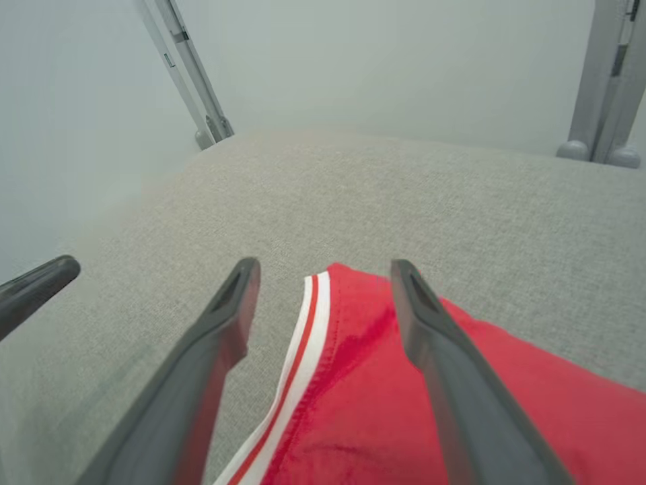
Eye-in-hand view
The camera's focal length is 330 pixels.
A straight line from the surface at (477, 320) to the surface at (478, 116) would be 0.506 m long.
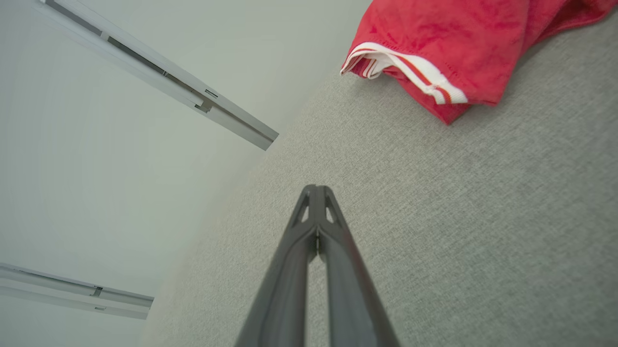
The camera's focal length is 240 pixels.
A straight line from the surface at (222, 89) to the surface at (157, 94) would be 0.158 m long.
